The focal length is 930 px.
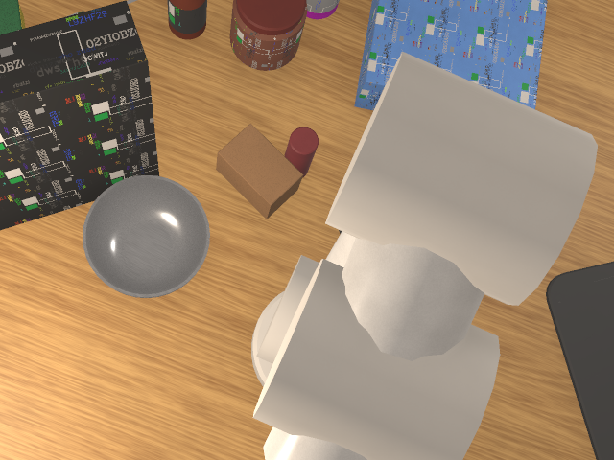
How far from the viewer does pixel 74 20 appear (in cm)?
70.5

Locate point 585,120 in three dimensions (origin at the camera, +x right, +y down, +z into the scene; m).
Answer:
(0.317, -0.125, 1.072)

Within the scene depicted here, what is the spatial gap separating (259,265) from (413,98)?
0.548 metres

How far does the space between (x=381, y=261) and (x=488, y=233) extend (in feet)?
0.195

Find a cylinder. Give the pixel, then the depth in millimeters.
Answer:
(301, 149), 930 millimeters

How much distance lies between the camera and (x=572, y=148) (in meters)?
0.464

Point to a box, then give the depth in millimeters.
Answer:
(23, 118), 720 millimeters

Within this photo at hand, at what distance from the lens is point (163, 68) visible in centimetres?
102.6

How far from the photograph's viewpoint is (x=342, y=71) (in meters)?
1.051

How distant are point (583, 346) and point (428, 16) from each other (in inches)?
15.26

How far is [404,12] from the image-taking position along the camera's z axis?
39.40 inches

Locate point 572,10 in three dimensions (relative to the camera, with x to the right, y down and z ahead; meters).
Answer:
(0.312, -0.259, 1.107)

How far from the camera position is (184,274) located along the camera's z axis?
3.113 feet

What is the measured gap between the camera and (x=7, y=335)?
93.3 centimetres

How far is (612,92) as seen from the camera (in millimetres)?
1086

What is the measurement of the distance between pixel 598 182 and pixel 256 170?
391 mm

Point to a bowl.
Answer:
(146, 236)

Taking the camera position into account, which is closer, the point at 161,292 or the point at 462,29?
the point at 161,292
